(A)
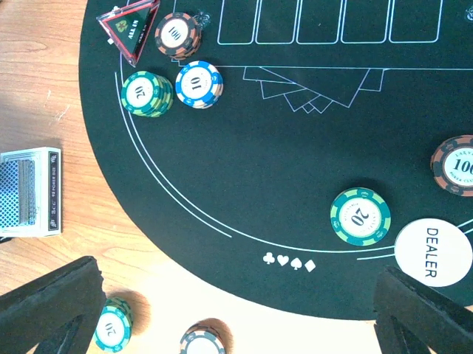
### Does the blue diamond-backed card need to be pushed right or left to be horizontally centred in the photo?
right

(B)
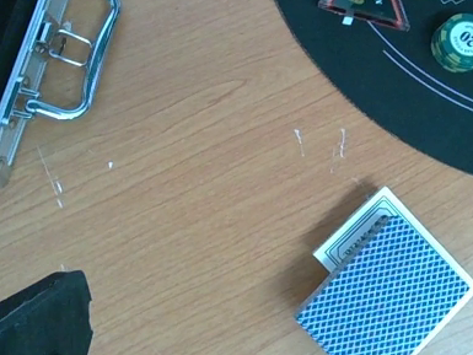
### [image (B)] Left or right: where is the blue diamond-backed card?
right

